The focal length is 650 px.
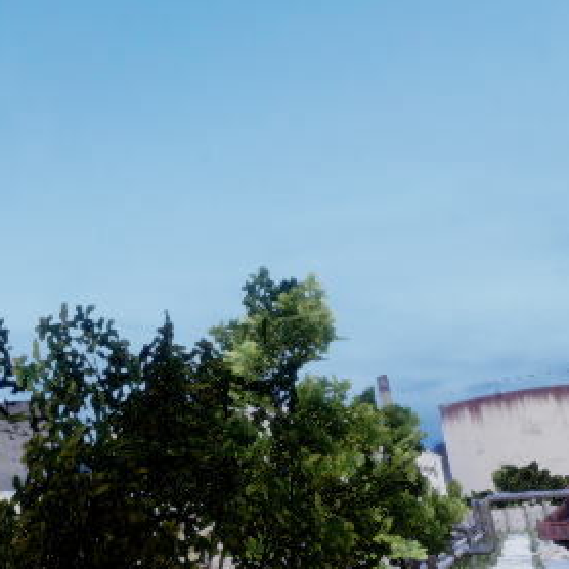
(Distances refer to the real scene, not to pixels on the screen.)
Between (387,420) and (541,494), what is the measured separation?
1540 inches

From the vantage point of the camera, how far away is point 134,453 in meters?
6.51

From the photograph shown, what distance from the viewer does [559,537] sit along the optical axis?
209 ft

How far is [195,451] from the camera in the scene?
24.1 feet

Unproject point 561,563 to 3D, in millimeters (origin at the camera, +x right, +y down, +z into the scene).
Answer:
(21067, 22114, 57162)

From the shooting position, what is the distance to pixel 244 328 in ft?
49.0

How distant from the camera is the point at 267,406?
1394cm

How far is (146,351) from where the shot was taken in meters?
7.14

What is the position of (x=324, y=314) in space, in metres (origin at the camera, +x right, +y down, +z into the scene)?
(0.70, 0.66, 14.38)

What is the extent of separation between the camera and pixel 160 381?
22.4 feet

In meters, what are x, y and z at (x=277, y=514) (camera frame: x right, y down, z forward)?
(-0.15, 2.29, 6.69)

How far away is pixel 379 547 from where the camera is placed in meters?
13.3

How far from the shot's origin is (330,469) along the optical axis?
1228 centimetres
